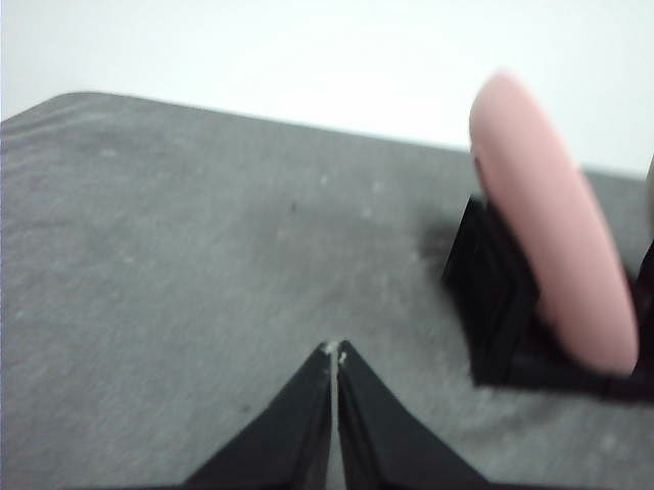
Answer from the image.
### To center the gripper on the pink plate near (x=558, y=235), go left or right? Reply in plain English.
Relative to the gripper, the pink plate near (x=558, y=235) is on the right.

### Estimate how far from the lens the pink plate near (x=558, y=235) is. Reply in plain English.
In this image, the depth of the pink plate near (x=558, y=235) is roughly 0.221 meters.

